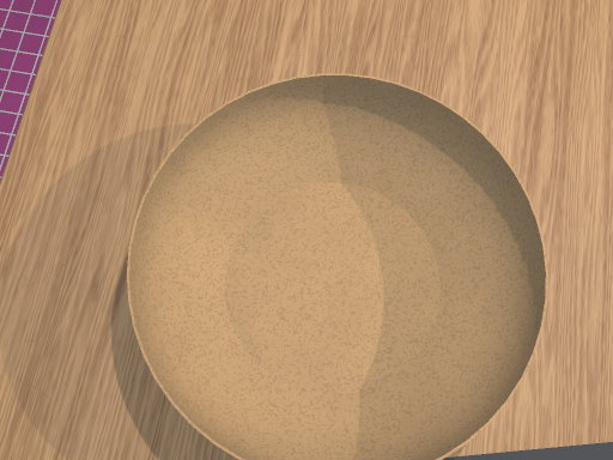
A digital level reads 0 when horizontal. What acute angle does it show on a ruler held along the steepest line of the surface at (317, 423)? 36°
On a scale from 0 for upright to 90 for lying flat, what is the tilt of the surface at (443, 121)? 9°
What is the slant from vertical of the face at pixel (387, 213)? 90°
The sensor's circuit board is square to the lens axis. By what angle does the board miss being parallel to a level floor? 16°
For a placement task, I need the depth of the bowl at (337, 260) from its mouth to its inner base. 0.062 meters
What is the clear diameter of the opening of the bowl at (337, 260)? 0.226 meters
